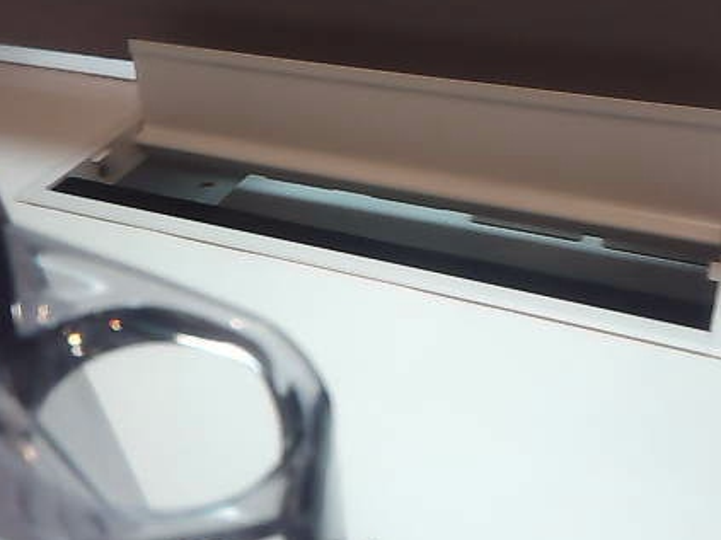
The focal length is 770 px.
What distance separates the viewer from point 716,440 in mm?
277

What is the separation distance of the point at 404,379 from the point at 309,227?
12.6 centimetres

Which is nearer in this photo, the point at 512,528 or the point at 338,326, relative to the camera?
the point at 512,528

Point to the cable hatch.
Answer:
[430,195]

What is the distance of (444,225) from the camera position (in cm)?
40.5

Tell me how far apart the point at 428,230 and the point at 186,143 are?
7.41 inches

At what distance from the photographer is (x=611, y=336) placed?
0.326m

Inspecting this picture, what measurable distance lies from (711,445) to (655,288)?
90 millimetres

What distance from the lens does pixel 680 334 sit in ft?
1.054

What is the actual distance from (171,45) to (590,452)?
0.354 meters

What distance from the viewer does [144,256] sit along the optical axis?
16.10 inches

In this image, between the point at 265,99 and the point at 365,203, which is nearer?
the point at 365,203

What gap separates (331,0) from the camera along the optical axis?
0.442 m

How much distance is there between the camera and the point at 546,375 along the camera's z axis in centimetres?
31.2

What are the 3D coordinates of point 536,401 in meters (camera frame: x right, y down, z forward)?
(0.069, 0.052, 0.302)

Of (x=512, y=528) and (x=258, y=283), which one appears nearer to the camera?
(x=512, y=528)

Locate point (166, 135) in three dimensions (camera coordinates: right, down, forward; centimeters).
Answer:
(-12.6, -8.8, 51.5)

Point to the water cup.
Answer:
[91,433]

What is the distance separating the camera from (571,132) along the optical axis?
393 millimetres
